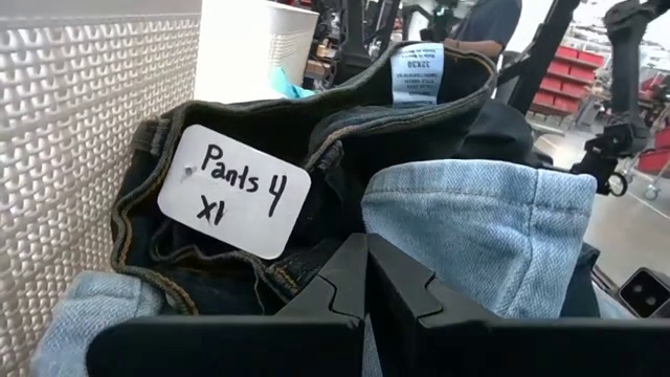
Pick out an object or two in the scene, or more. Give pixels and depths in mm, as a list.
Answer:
- handwritten tag (235, 192): 126 mm

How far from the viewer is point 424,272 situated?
0.250ft

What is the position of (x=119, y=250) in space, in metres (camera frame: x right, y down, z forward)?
(-0.068, 0.019, 0.105)

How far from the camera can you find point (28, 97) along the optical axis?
3.53 inches

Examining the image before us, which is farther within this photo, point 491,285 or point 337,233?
point 337,233

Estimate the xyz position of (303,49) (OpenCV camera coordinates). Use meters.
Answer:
(-0.049, -0.202, 0.483)

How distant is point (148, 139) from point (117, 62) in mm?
30

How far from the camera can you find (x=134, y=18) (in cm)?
12.6

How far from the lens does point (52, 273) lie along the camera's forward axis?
11.5 cm

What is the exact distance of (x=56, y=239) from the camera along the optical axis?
0.11 m

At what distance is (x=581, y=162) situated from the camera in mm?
820

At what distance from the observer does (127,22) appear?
0.12 m

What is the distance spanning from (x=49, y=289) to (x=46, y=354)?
5.1 centimetres

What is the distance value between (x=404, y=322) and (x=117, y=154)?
131 millimetres

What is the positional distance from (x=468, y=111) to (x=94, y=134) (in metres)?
0.17

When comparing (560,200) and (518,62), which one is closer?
(560,200)

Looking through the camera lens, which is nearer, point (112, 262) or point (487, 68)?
point (112, 262)

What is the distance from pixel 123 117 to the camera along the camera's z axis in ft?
0.44
